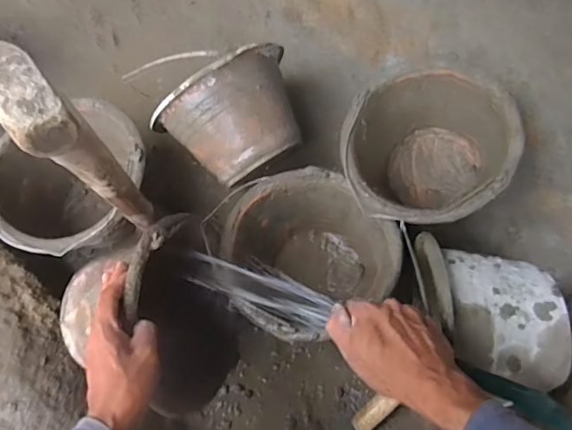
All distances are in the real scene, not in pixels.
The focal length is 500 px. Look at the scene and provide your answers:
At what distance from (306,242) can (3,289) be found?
1.526 feet

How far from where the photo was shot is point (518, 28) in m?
0.810

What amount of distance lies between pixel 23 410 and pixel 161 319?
218 mm

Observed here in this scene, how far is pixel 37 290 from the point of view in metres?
0.739

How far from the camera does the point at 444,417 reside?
0.422 metres

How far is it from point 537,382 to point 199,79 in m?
0.602

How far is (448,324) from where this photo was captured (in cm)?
56.3

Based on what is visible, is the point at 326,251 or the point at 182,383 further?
the point at 326,251

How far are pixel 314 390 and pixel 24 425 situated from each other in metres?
0.403

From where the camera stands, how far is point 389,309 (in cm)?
50.2

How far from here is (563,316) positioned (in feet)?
1.939

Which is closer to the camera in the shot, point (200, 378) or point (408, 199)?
point (200, 378)

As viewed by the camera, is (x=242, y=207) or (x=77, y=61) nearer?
(x=242, y=207)

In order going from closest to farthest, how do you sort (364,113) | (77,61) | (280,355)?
(364,113) < (280,355) < (77,61)

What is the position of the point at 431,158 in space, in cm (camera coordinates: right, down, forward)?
(25.5, -9.8, 86.1)

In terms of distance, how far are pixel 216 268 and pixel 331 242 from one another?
0.258 metres

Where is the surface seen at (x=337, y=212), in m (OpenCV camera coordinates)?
(0.085, -0.004, 0.819)

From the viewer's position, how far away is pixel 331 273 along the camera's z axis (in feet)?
2.838

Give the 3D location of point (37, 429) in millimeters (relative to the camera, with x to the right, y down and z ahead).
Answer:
(-304, 261, 632)

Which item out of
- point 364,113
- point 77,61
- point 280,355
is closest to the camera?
point 364,113

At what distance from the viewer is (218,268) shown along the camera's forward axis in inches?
26.83

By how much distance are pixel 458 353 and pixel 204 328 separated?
390 mm

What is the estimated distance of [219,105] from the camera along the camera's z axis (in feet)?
2.482
